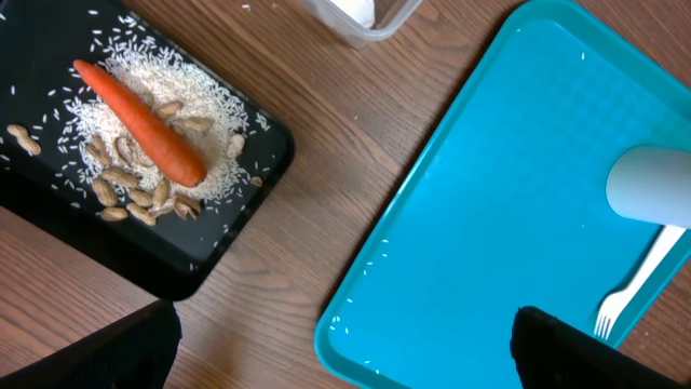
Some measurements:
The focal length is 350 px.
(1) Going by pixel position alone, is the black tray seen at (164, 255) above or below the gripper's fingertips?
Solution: The black tray seen at (164, 255) appears above the gripper's fingertips in the camera image.
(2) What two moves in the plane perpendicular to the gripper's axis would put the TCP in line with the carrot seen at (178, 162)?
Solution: It's 134 mm left and 27 mm down.
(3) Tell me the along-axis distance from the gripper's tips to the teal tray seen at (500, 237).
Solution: About 228 mm, forward only.
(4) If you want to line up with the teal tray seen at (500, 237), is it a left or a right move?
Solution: Confirmed: right.
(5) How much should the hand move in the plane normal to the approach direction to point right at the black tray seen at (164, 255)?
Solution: Shift 172 mm left and 123 mm down.
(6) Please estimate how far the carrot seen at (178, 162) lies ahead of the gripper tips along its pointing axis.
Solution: Still 191 mm.
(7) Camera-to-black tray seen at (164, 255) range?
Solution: About 329 mm from the camera.
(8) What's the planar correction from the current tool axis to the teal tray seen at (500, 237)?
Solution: Move 155 mm right and 121 mm down.
